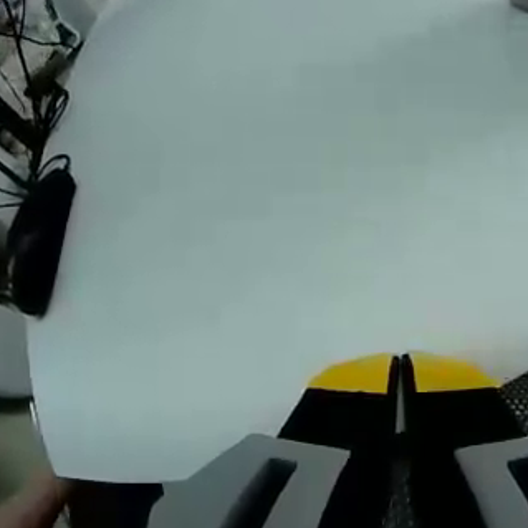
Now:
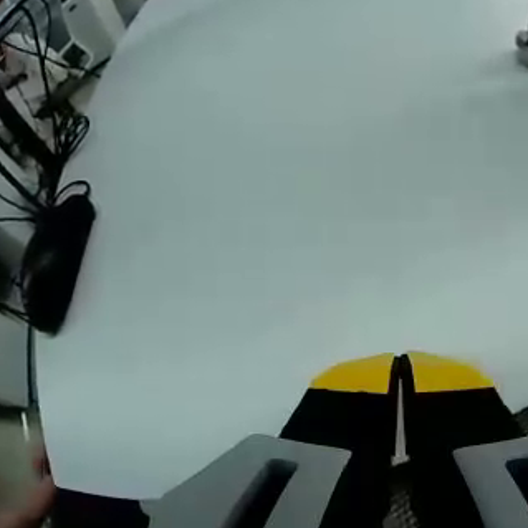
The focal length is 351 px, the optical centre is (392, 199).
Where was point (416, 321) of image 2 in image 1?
[405, 279]
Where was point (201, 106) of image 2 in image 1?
[181, 68]
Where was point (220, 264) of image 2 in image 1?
[203, 227]
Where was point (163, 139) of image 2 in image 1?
[143, 105]
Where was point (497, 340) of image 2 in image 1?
[492, 297]
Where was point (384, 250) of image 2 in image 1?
[371, 204]
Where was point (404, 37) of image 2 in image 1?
out of view
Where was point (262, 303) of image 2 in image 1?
[245, 266]
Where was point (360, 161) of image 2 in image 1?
[343, 111]
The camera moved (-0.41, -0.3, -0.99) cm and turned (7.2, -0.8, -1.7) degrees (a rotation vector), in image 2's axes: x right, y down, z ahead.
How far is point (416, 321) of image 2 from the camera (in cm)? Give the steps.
Same point in image 1: (405, 279)
Lens distortion: too large to triangulate
Depth ~ 14.7 cm
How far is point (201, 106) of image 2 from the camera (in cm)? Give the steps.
Same point in image 1: (181, 68)
Lens distortion: too large to triangulate
Depth ~ 25.4 cm
